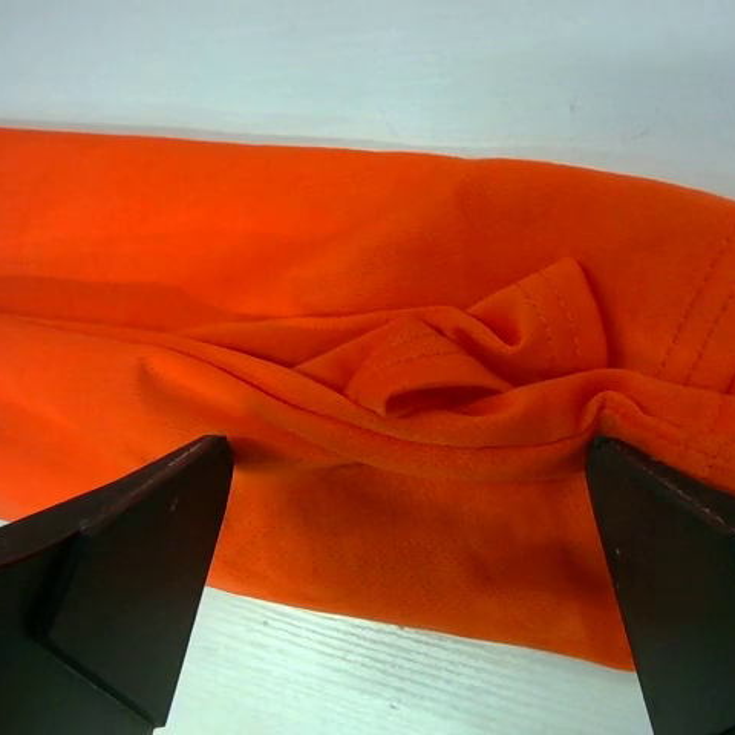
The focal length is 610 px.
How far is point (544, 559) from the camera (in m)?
0.142
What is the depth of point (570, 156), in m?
0.156
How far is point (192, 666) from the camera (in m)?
0.206
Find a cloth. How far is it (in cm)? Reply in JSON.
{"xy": [408, 333], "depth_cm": 14.2}
